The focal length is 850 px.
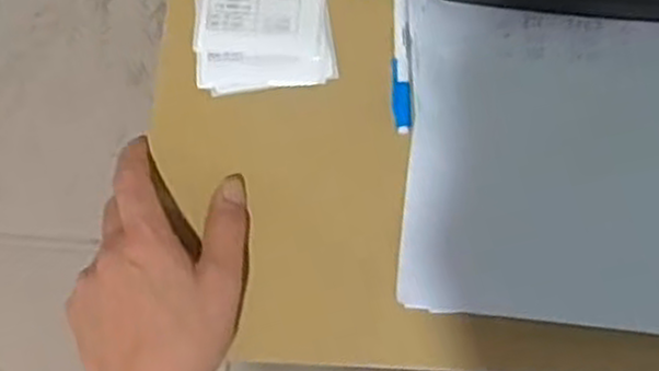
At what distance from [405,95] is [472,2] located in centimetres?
7.5

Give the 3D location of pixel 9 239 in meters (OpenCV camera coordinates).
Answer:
(-0.595, 0.098, 1.618)

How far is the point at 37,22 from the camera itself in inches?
68.66

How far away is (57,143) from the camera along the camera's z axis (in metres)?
1.67

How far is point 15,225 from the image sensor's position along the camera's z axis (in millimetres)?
1622

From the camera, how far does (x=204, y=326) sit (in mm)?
466

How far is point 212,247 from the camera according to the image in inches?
19.28

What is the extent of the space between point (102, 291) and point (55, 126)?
127.8 cm

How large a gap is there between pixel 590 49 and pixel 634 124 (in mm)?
54

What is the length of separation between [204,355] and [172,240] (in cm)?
6.6

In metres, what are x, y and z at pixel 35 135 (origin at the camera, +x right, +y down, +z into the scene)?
(-0.570, -0.099, 1.674)

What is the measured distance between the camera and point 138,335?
46.2 cm

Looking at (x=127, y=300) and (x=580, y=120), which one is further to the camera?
(x=580, y=120)

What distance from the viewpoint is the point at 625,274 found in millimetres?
524

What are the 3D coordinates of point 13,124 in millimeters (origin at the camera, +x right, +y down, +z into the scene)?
(-617, -121, 1687)

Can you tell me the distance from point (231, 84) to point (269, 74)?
0.081ft

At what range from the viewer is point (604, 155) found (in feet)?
1.71

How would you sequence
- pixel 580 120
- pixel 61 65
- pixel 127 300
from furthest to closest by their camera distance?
1. pixel 61 65
2. pixel 580 120
3. pixel 127 300

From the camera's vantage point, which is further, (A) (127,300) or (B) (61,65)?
(B) (61,65)

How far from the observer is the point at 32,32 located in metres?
1.74

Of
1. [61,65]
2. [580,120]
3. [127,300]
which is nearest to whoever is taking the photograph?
[127,300]

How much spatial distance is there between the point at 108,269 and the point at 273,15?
0.19 m
